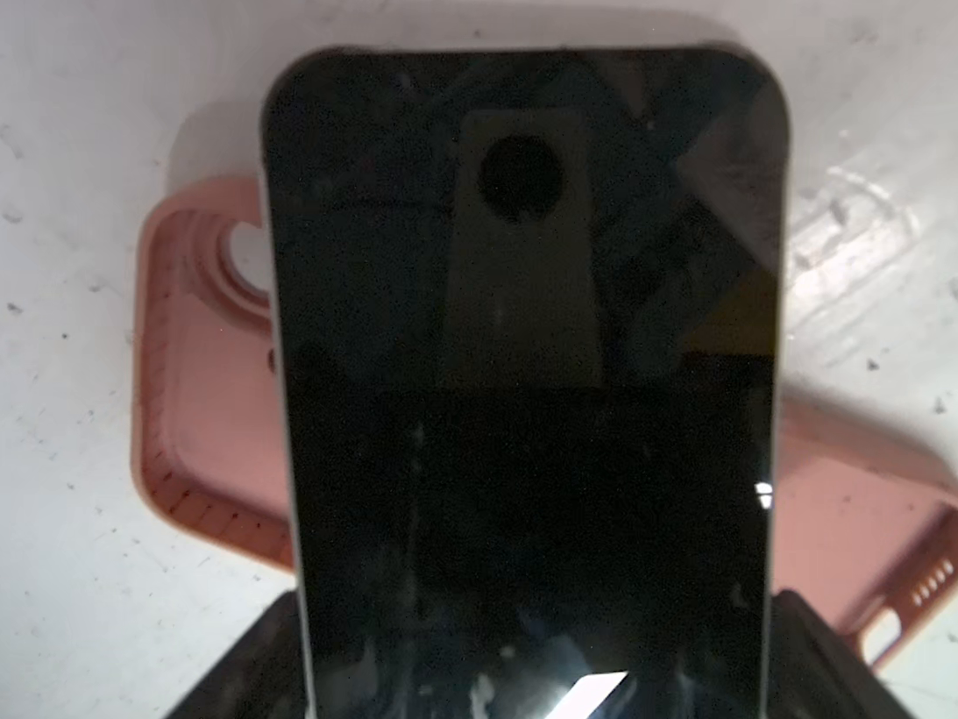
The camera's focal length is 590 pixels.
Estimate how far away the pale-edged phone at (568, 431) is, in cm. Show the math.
Real size ≈ 6.8 cm
Edges: (287, 431), (771, 431)
Apparent size = 771 - 287 = 484 px
Depth = focal length · real size / apparent size = 590 · 6.8 / 484 = 8.3 cm
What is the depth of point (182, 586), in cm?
14.7
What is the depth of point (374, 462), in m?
0.084
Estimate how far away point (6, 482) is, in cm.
13.9
